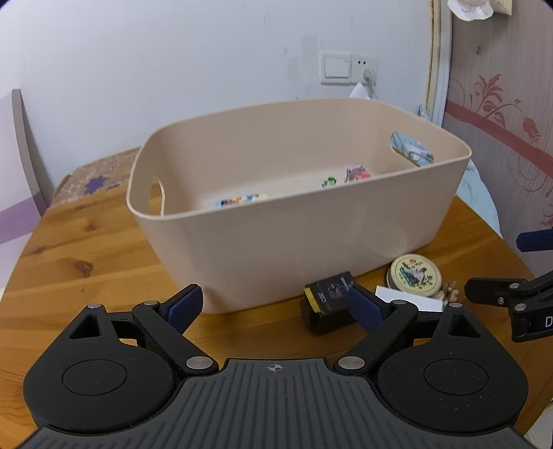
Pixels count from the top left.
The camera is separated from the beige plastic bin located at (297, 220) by 14.8 centimetres.
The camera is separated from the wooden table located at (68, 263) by 26.7 centimetres.
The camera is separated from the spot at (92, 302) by 22.2 centimetres.
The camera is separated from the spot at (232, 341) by 19.5 centimetres.
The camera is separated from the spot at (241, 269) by 16.6 centimetres.
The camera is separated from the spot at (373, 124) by 32.5 centimetres.
